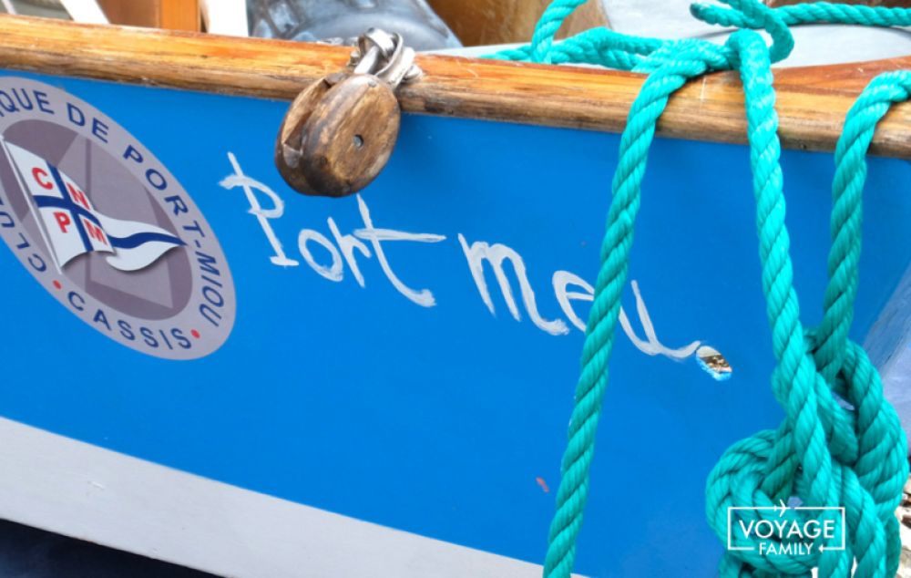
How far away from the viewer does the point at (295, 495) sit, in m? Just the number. 1.445
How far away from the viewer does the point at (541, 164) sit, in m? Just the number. 1.151
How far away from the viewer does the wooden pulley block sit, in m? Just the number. 1.072
